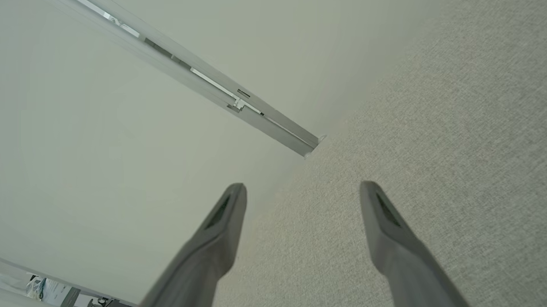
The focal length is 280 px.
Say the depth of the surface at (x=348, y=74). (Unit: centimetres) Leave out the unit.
70.7

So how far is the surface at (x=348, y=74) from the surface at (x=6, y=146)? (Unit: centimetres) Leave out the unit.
98.5

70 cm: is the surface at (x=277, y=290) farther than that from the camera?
no

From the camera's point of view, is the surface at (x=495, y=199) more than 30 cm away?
no

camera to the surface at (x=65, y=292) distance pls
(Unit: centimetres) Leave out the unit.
113.5

